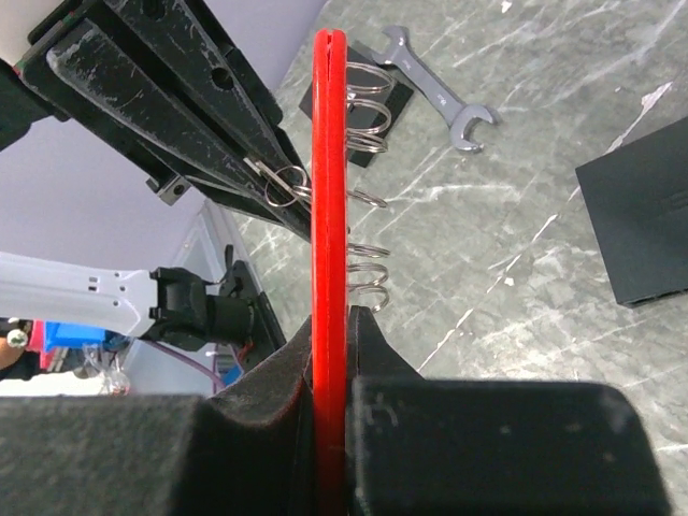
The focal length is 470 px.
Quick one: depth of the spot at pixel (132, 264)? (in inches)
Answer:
about 33.9 inches
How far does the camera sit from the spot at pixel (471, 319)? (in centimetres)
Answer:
about 38.9 centimetres
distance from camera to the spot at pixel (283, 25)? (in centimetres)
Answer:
about 69.0 centimetres
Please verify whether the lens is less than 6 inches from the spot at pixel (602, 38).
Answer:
nope
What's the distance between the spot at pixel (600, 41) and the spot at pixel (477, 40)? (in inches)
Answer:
about 4.9 inches
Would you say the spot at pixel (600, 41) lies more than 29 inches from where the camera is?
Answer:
nope
